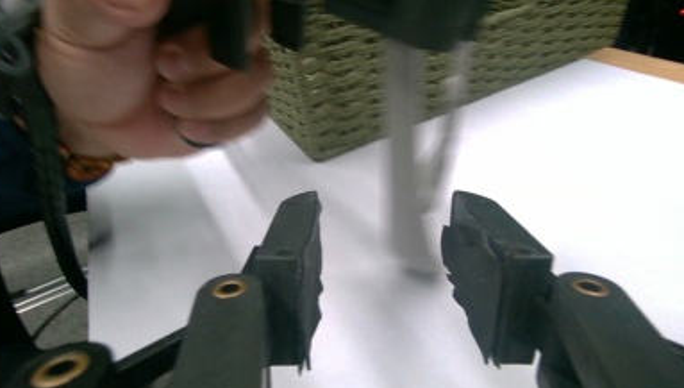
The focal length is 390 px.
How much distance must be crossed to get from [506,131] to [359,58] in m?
0.14

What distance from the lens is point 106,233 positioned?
27.1 centimetres

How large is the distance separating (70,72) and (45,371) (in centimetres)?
13.7

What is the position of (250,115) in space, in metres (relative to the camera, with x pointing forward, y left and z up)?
(0.177, 0.041, 0.036)

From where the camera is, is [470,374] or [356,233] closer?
[470,374]

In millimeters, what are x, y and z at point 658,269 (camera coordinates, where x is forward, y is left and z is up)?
(197, -165, -39)

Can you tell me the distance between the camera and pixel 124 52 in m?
0.15

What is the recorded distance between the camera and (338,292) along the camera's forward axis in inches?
8.24

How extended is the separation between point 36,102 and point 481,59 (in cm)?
31.7

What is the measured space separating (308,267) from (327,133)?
0.23m

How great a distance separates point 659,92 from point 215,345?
431 millimetres

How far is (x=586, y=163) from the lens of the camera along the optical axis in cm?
27.2

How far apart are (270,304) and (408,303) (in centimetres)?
13.9

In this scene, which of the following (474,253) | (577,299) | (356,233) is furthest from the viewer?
(356,233)

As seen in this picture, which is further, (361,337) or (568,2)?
(568,2)

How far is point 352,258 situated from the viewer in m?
0.23

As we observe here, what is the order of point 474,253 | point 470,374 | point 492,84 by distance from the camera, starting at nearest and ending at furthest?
1. point 474,253
2. point 470,374
3. point 492,84

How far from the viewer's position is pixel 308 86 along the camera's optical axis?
27.9 cm

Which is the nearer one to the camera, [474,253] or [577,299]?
[577,299]

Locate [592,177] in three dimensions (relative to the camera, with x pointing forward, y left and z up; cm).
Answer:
(25.9, -17.0, 1.1)

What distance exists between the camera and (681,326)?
6.76 inches

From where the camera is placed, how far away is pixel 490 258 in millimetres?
77

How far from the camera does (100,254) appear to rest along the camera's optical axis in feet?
0.83
